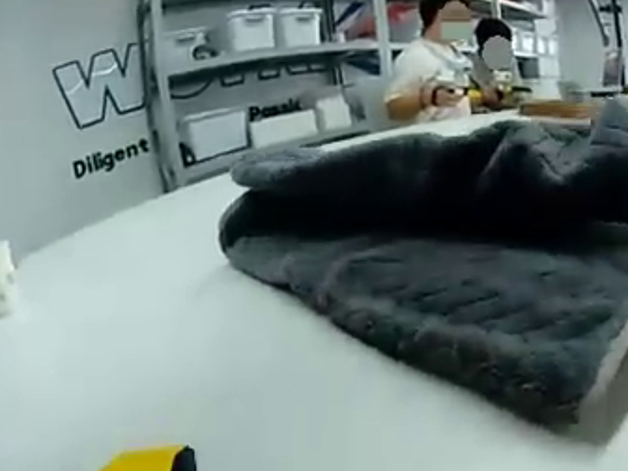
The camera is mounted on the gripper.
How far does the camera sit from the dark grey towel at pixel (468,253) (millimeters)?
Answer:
220 mm.
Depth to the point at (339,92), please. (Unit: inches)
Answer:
109.6 in.
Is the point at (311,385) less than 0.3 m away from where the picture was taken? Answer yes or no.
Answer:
Yes.
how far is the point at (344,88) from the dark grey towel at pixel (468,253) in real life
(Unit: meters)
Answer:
2.883 m.
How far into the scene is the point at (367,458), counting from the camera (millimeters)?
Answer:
127 mm.
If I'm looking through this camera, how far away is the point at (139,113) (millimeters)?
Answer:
2349 mm.
